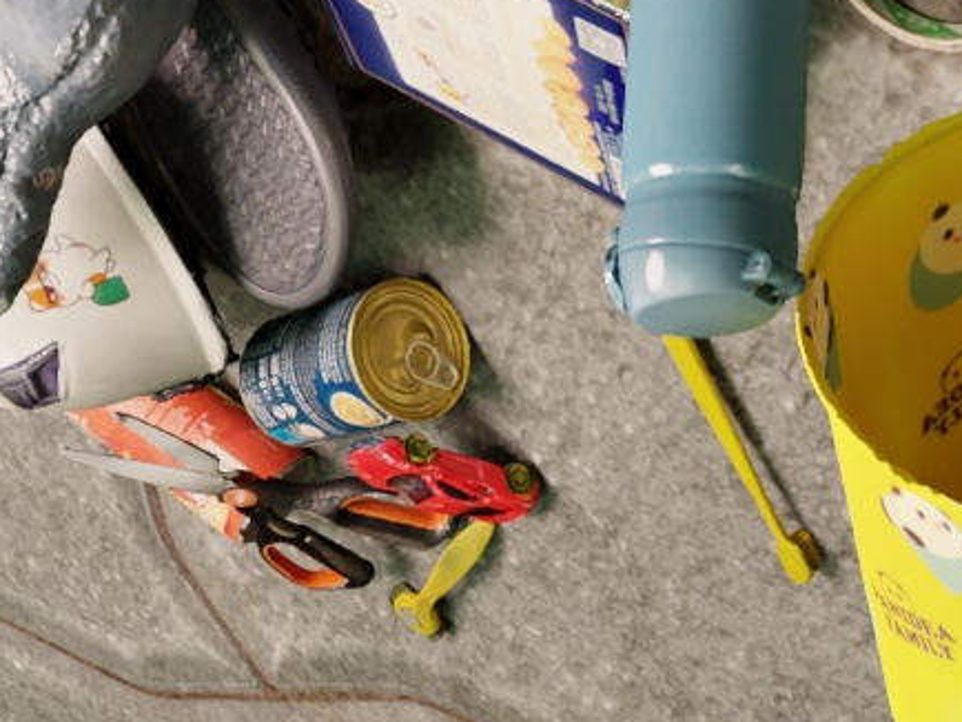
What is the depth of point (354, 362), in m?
1.045
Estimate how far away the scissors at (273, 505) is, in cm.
114.9
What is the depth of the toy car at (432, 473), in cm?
110.4
